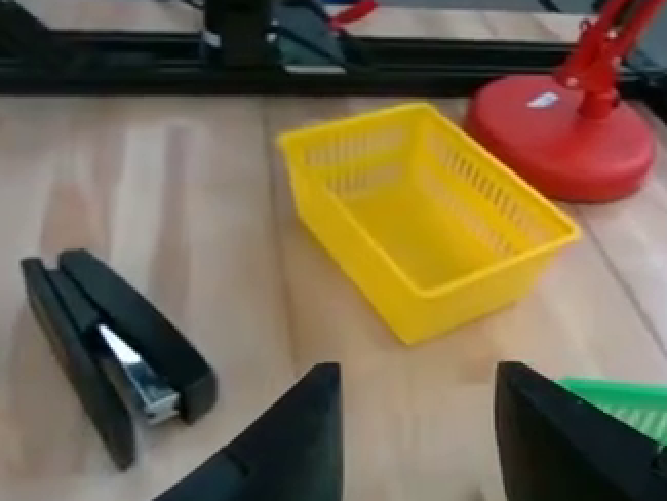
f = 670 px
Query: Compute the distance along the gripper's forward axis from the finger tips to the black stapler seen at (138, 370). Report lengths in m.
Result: 0.177 meters
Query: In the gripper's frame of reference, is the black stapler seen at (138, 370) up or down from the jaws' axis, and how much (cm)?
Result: 8.6 centimeters down
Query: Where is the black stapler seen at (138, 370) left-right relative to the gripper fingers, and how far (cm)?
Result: 11.6 centimeters left
